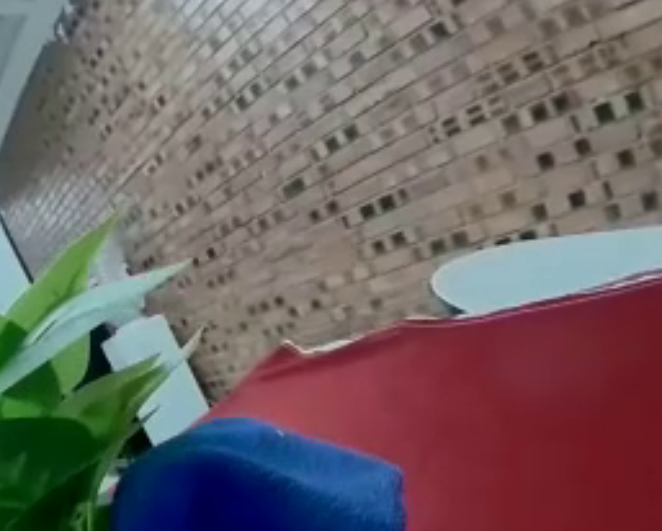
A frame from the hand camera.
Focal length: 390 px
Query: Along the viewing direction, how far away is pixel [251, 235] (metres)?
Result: 1.78
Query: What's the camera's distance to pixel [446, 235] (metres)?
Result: 1.46
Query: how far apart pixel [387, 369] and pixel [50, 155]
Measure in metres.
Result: 2.71
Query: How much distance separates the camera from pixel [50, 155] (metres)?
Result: 2.19
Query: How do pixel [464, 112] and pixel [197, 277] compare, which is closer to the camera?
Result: pixel [464, 112]
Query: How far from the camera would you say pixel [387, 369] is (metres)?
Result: 0.44
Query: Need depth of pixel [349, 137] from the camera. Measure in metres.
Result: 1.49
